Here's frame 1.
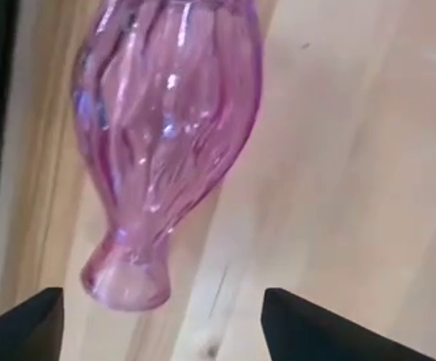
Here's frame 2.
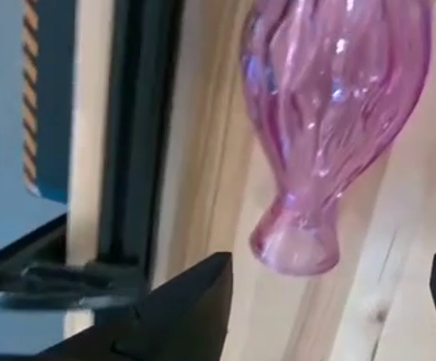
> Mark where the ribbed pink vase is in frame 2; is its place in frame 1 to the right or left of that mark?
Left
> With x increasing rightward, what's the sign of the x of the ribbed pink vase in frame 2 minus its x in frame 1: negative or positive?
Positive
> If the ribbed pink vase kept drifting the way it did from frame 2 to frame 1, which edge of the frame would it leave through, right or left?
Left
